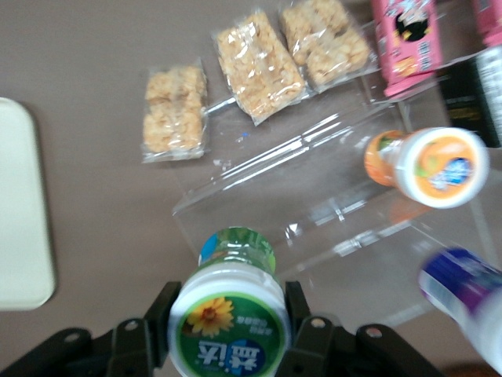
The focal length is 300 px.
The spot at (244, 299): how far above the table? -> 25.8 centimetres
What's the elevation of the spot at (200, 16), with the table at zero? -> 0.0 centimetres
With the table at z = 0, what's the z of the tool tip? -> 22.8 centimetres
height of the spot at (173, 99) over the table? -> 3.5 centimetres
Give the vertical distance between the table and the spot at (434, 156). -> 16.9 centimetres
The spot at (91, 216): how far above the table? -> 0.0 centimetres
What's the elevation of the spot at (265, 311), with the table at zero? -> 25.8 centimetres
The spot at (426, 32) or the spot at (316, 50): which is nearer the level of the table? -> The spot at (316, 50)
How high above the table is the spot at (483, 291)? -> 20.5 centimetres
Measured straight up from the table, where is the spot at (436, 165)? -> 16.9 centimetres
